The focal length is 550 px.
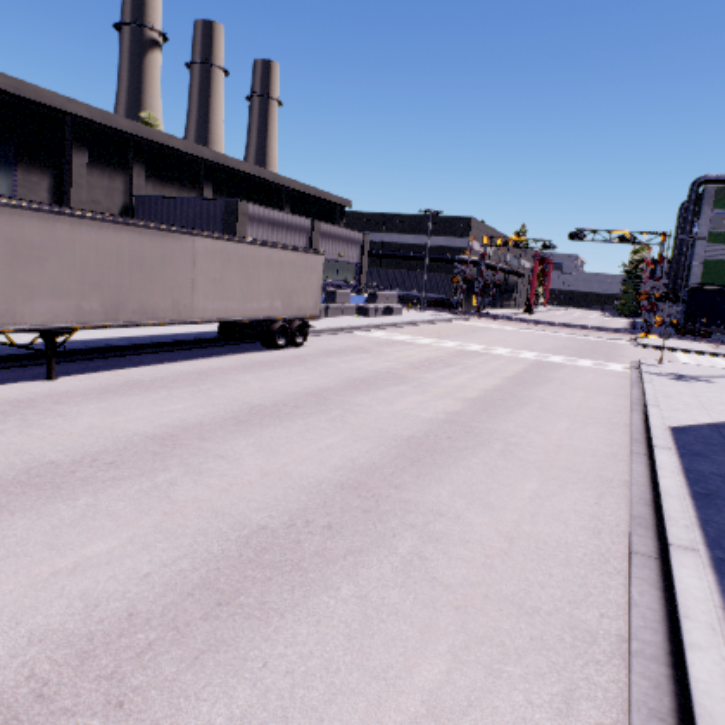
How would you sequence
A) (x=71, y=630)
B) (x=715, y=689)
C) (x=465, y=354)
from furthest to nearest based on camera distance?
(x=465, y=354) → (x=71, y=630) → (x=715, y=689)

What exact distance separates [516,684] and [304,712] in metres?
1.70

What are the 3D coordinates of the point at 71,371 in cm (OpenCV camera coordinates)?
(-743, 24, 1474)

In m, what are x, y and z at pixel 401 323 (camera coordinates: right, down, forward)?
(2.83, -2.71, 38.51)

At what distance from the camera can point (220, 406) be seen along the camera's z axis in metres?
12.4

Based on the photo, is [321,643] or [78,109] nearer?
[321,643]

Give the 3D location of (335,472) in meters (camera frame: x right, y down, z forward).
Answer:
(-0.40, 1.75, 8.89)

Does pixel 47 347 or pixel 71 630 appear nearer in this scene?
pixel 71 630

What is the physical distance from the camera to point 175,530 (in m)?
6.59

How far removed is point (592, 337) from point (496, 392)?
31.9m

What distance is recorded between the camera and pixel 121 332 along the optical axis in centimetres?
2102

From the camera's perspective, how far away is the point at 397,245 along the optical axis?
2660 inches

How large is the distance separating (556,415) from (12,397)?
12559mm

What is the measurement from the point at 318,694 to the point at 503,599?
2.25 m

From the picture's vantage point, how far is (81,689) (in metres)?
4.12

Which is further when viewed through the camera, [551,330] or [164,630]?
[551,330]

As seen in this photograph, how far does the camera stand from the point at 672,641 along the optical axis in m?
4.94

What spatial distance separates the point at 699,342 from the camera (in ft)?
153

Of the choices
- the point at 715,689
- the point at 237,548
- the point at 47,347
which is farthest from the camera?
the point at 47,347

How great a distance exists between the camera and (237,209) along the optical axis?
103 feet

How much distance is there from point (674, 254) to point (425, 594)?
73583mm

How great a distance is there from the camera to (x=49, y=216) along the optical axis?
12.8 metres

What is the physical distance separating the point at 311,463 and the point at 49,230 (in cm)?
850
